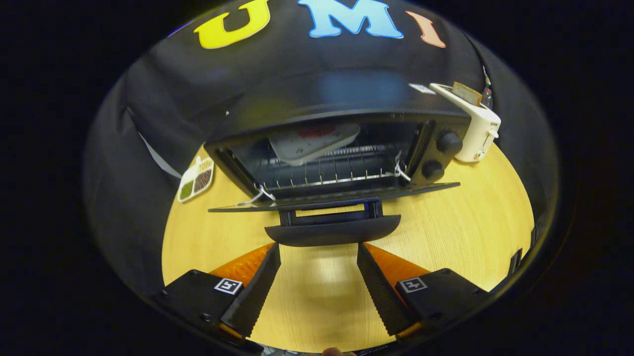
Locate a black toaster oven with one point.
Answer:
(342, 113)

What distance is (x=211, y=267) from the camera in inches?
7.27

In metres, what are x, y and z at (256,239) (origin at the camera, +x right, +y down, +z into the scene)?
(-0.103, 0.107, 0.223)

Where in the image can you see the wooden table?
(470, 222)

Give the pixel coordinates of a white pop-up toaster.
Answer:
[475,123]

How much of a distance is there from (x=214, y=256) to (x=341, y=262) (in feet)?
0.72

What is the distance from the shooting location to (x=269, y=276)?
103mm

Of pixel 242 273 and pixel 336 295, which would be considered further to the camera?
pixel 336 295

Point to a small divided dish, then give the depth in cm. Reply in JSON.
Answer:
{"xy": [195, 180], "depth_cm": 32.6}

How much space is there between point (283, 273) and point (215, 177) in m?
0.31

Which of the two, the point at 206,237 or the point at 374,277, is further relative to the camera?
the point at 206,237

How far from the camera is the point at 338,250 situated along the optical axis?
20.1 centimetres

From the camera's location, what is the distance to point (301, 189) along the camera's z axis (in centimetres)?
24.9

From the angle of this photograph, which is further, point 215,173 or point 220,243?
point 215,173

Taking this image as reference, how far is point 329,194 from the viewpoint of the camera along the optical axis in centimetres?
25.0

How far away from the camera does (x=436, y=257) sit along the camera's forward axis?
0.16 meters

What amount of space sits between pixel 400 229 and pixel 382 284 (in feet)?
0.52

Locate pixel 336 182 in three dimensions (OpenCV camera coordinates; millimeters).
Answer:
(23, 2, 245)

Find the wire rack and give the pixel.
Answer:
(342, 170)

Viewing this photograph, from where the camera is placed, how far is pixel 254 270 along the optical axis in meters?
0.09

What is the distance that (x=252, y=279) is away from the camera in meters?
0.08

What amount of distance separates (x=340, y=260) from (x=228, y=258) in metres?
0.18
